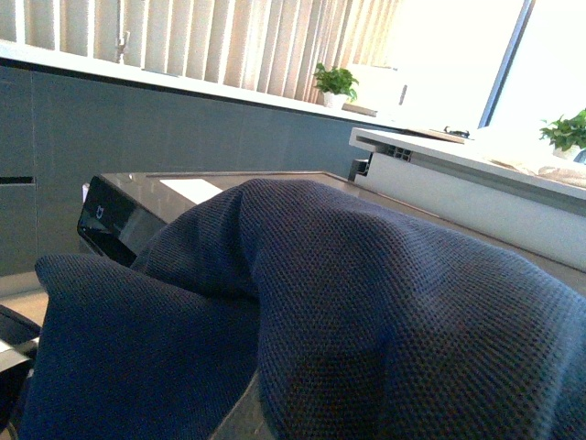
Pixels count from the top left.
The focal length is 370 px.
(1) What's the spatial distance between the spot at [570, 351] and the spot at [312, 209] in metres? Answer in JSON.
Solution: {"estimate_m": 0.052}
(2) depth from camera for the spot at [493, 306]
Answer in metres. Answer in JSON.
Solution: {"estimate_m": 0.064}
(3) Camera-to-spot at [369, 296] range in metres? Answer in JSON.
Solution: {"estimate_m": 0.064}
